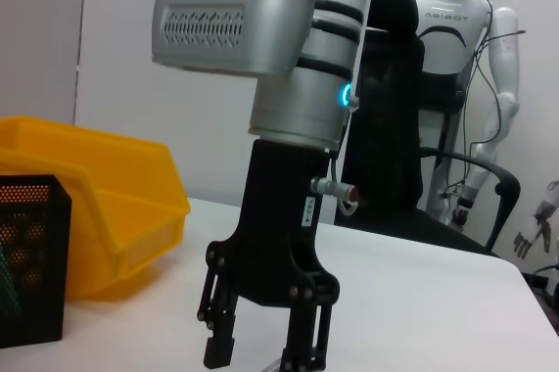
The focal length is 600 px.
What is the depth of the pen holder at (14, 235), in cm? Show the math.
True size ~ 12.7 cm
Opposite edges: (9, 346), (15, 176)
Apparent size = sqrt((15 - 9)**2 + (346 - 176)**2) = 170 px
Distance from the camera = focal length * true size / apparent size = 600 * 12.7 / 170 = 44.8 cm
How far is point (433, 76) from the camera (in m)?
2.31
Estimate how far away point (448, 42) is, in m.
2.26
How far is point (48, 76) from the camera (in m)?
0.80
